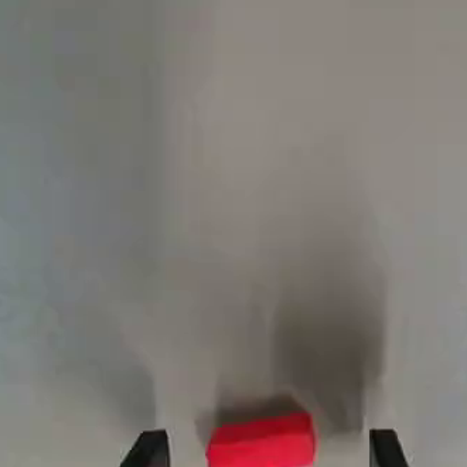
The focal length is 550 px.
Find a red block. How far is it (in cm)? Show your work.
Pixel: (271, 445)
Endpoints: (207, 456), (314, 437)
Size in pixels = √((314 − 207)² + (456 − 437)²) = 109 px
Actual size ≈ 3.2 cm
Depth = focal length × actual size ÷ size in pixels = 550 × 3.2 ÷ 109 = 16.1 cm
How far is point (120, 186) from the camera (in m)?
0.16
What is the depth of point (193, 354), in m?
0.17
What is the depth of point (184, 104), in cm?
15.2
